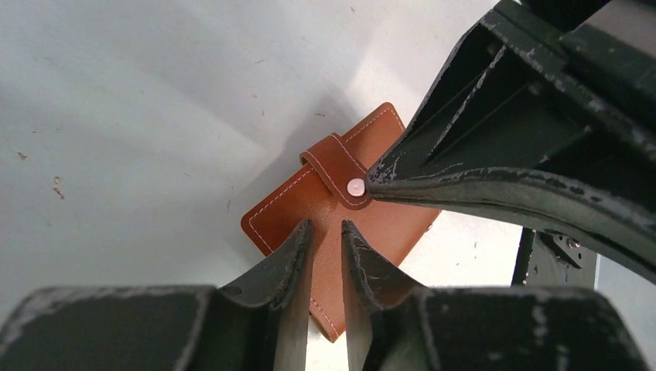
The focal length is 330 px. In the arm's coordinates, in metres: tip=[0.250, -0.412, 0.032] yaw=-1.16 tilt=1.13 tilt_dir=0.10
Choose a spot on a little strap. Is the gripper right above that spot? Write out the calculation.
Little strap: pixel (336, 164)
Spot straight below the gripper: (326, 226)
Gap right in the picture ≈ 0.006 m
Gap up in the picture ≈ 0.030 m
Picture right, in the arm's axes = (cos(yaw), sin(yaw)) = (cos(-1.16), sin(-1.16)) = (0.399, -0.917)
Picture up, in the arm's axes = (-sin(yaw), cos(yaw)) = (0.917, 0.399)
Move = gap right × picture right + gap up × picture up = 0.006 × (0.399, -0.917) + 0.030 × (0.917, 0.399) = (0.030, 0.006) m
New position = tip + move = (0.250, -0.412) + (0.030, 0.006) = (0.280, -0.406) m
Distance to move = √(0.030² + 0.006²) = 0.031 m
Lined up (within 0.02 m)? 0.031 ≥ 0.02, so no
